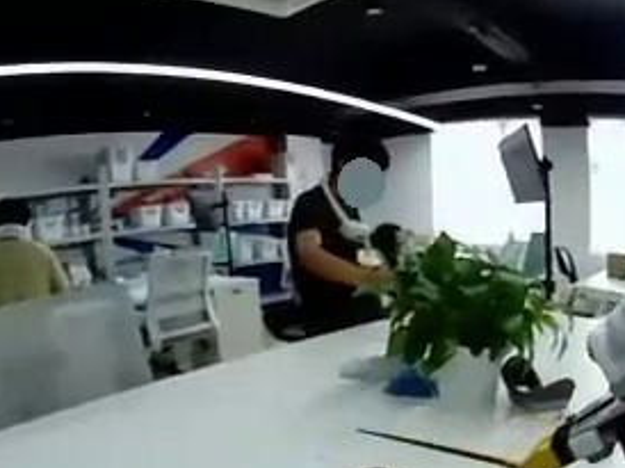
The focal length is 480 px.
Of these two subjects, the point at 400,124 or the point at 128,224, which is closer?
the point at 128,224

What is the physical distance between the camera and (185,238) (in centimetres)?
585.3

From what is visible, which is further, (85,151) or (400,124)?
(400,124)

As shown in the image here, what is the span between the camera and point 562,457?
360 millimetres

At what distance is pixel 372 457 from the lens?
2.286ft

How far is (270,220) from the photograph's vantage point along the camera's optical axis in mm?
6554

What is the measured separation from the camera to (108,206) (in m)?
5.066

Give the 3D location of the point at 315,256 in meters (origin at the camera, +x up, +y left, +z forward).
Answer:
(-0.084, -0.012, 1.769)

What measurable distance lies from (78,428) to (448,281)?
0.802 metres

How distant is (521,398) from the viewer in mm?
868

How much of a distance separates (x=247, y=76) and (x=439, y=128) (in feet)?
10.116

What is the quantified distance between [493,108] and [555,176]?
114.2 cm

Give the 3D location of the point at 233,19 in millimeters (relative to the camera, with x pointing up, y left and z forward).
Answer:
(1787, 571, 3614)

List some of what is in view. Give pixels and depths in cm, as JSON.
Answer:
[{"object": "potted plant", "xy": [461, 313], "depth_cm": 83.9}]

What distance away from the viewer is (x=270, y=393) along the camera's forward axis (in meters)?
1.023

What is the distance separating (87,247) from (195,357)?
259.5 centimetres

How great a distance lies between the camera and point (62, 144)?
5.149 metres

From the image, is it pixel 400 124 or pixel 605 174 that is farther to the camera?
pixel 400 124
